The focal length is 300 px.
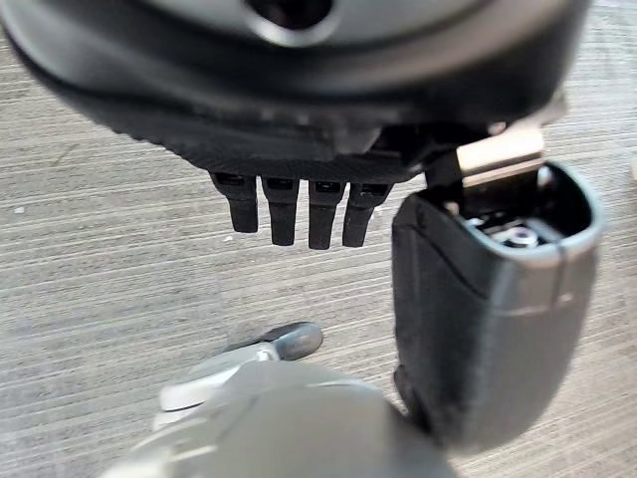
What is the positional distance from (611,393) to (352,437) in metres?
1.060

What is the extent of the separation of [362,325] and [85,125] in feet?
2.332

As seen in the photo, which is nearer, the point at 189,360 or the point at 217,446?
the point at 217,446

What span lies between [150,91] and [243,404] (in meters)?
0.108

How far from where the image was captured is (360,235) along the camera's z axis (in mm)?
188

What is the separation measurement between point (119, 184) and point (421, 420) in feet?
2.364

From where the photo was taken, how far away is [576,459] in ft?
2.429

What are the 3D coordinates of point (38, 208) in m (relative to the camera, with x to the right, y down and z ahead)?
(-0.563, -0.083, 0.579)

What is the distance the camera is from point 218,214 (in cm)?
64.3

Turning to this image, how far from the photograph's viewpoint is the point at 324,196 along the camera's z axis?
4.83 inches

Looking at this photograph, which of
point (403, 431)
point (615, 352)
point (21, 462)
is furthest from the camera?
point (615, 352)

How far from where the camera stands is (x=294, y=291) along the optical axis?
0.652 meters

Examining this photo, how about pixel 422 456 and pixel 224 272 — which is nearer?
pixel 422 456

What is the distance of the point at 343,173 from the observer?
8.6 cm

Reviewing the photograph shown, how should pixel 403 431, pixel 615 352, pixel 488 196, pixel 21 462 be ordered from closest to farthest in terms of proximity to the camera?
pixel 488 196 < pixel 403 431 < pixel 21 462 < pixel 615 352

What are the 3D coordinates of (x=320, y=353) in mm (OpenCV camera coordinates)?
(-22, 217, 645)

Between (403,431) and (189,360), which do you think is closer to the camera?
(403,431)

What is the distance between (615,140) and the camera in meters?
0.895

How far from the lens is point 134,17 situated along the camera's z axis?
42 mm

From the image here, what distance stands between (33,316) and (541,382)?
778 mm

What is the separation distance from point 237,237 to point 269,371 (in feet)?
1.599

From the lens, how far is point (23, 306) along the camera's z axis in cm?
55.5

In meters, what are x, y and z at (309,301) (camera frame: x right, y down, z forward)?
(-0.048, 0.108, 0.655)
